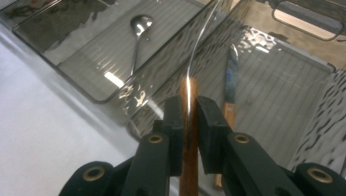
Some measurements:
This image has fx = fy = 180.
### At what distance from the camera does pixel x=77, y=82 appear?
Around 9.9 inches.

### is the wooden-handled knife at x=188, y=135 closer than 4 inches to the camera
Yes.

### What's the as-the-crow-flies distance from pixel x=59, y=77 to the wooden-handled knife at x=188, y=135?
Around 9.9 inches.

### Distance, pixel x=263, y=19 to pixel x=231, y=180?
Around 11.4 inches.

### checking depth order, pixel x=59, y=77 or pixel x=231, y=180 nearer the camera?
Pixel x=231, y=180.

### Distance of pixel x=102, y=113 from the lens?
Around 9.2 inches.

### Depth to pixel x=11, y=56, please.
Around 10.9 inches.

### Next, the distance between pixel x=11, y=56 and pixel x=77, y=82.
Around 5.0 inches.

